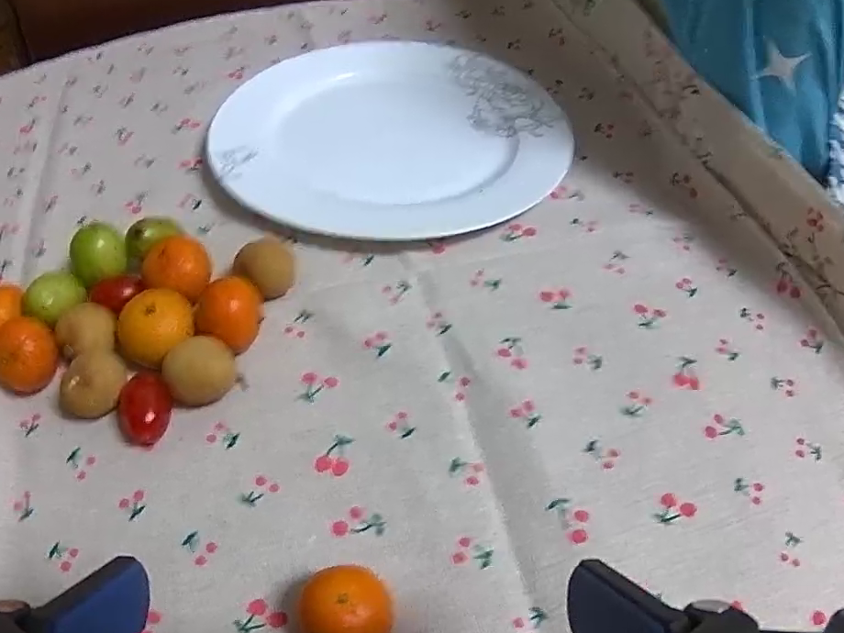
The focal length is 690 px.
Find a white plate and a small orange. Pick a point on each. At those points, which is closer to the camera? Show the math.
White plate: at (379, 138), depth ≈ 37.0 cm
Small orange: at (344, 610), depth ≈ 19.9 cm
Comparison: 19.9 < 37.0
Closer: small orange
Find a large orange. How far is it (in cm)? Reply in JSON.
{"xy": [23, 349], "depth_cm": 26.7}
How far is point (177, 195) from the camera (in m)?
0.35
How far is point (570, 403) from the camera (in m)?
0.26
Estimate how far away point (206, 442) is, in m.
0.26
